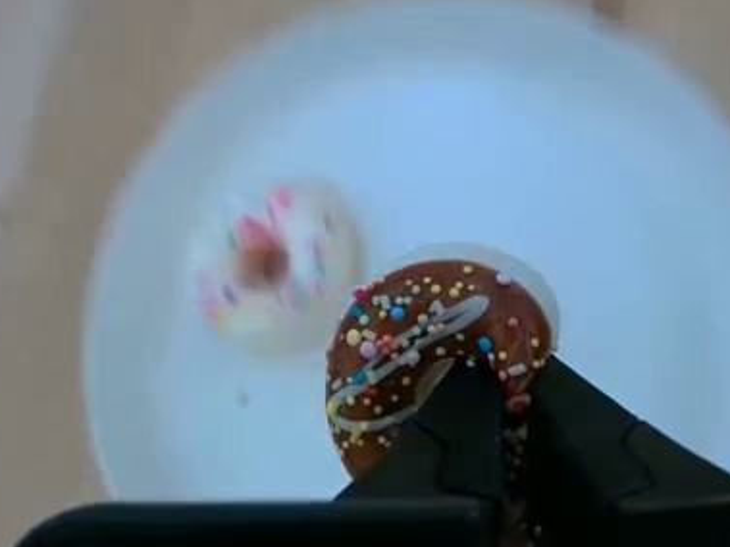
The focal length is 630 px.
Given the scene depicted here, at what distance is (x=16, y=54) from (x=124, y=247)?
95mm

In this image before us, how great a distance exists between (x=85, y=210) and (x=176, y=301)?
52 mm

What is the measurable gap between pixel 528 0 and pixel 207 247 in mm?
133

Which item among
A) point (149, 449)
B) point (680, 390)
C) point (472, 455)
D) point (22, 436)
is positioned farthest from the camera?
point (22, 436)

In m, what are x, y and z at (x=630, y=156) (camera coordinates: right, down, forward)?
(0.081, -0.036, 0.181)

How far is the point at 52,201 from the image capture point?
0.225m

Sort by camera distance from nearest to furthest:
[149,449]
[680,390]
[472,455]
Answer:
1. [472,455]
2. [680,390]
3. [149,449]

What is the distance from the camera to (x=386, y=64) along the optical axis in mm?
201

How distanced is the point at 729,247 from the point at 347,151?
11.9 centimetres

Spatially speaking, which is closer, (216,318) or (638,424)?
(638,424)

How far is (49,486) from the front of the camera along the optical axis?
214 millimetres

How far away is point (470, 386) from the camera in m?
0.086

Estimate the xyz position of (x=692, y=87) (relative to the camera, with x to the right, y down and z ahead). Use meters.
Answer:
(0.105, -0.060, 0.187)

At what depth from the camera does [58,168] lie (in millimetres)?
226

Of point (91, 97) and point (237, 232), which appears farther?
point (91, 97)

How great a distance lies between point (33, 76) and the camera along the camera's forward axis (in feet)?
0.766

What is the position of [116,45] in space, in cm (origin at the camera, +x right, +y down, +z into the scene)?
(-8.7, -8.1, 22.9)

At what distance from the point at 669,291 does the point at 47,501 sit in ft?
0.674

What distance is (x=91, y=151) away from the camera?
224 mm

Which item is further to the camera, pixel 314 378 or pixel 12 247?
pixel 12 247

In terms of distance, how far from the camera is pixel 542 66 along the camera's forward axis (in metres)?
0.188

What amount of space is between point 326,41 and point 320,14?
0.013m

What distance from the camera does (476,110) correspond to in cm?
19.4
